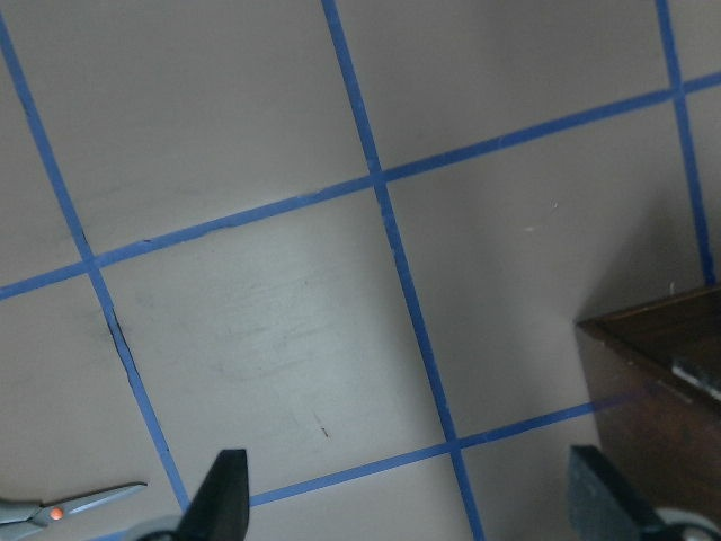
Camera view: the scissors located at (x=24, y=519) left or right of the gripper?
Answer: Left.
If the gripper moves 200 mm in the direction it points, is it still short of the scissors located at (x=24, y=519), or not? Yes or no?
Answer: Yes.
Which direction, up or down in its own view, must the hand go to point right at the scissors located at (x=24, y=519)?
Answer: Down.
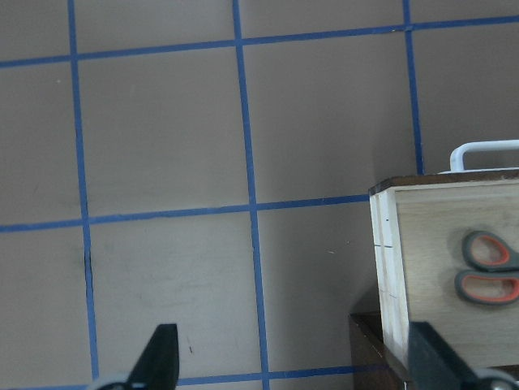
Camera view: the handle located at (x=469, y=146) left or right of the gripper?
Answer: Right.
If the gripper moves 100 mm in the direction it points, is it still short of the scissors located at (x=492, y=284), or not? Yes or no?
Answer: Yes.
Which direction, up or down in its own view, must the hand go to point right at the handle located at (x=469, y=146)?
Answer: Up.
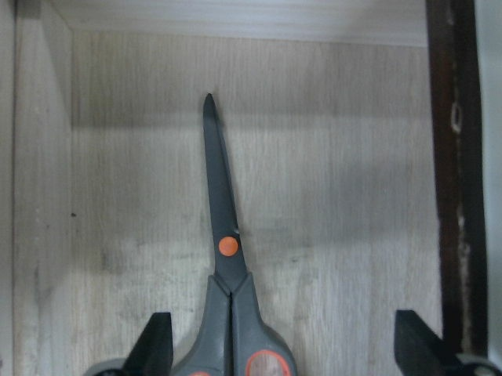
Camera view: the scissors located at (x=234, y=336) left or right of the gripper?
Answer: Left.
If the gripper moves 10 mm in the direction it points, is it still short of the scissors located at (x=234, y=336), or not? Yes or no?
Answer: Yes.
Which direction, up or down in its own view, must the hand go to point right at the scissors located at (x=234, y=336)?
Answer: Down.
